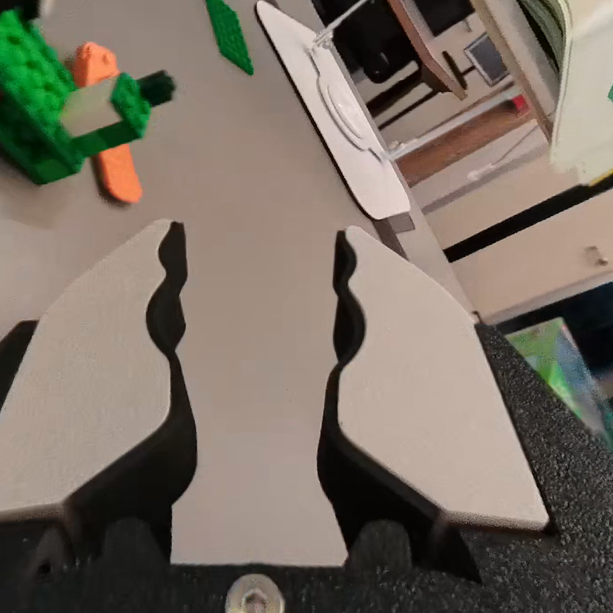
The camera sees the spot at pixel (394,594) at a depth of 0.054 meters.
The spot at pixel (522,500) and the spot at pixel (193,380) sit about 0.134 meters from each other.
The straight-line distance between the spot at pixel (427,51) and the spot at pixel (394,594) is 1.752 meters.
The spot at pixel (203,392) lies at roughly 0.185 meters from the camera.
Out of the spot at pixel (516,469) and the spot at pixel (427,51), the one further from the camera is the spot at pixel (427,51).
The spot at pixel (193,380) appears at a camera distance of 0.183 meters.
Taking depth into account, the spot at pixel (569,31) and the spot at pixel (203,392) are 0.347 meters apart.
